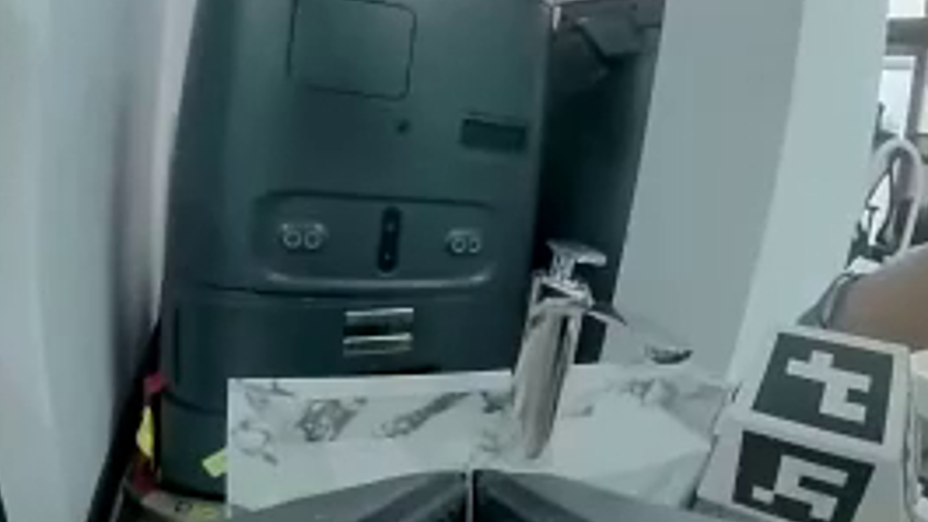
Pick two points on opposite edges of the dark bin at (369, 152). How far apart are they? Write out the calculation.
Real span: about 54.5 cm
Opposite edges: (174, 161), (540, 186)
Apparent span = sqrt((540 - 174)^2 + (186 - 161)^2) = 367 px
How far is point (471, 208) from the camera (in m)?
0.79
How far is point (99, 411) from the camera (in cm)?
73.0
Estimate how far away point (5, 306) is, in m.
0.49
